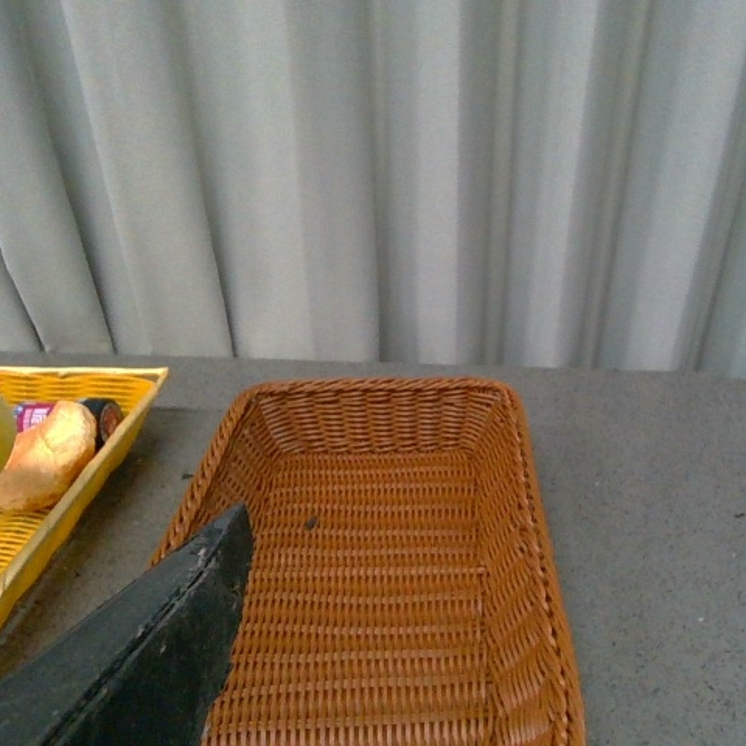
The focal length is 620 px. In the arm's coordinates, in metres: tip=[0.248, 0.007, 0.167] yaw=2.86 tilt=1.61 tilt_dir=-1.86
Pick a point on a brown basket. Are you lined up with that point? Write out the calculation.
Brown basket: at (406, 622)
Where the gripper would land if it went straight down: below the picture
Error right in the picture ~ -0.037 m
Error up in the picture ~ 0.201 m
Picture right, in the arm's axes = (cos(yaw), sin(yaw)) = (cos(2.86), sin(2.86)) = (-0.961, 0.278)
Picture up, in the arm's axes = (-sin(yaw), cos(yaw)) = (-0.278, -0.961)
Move = error right * picture right + error up * picture up = -0.037 * (-0.961, 0.278) + 0.201 * (-0.278, -0.961) = (-0.020, -0.203) m
Goal = tip + move = (0.248, 0.007) + (-0.020, -0.203) = (0.228, -0.196) m
Length of the move = sqrt((-0.020)**2 + (-0.203)**2) = 0.204 m
Lined up (within 0.02 m)? 0.204 >= 0.02, so no
